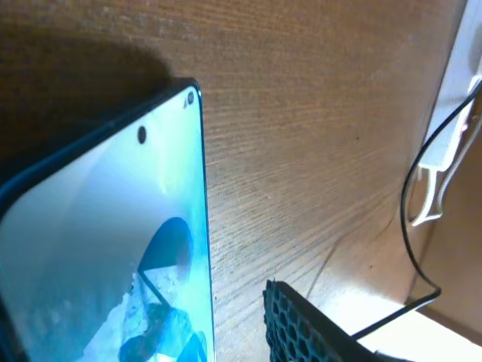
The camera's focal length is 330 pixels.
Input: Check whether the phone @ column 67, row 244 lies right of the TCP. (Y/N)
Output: N
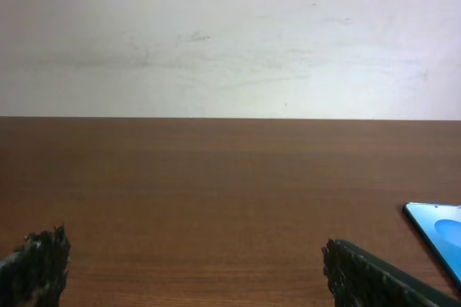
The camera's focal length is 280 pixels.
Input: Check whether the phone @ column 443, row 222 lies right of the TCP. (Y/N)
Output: Y
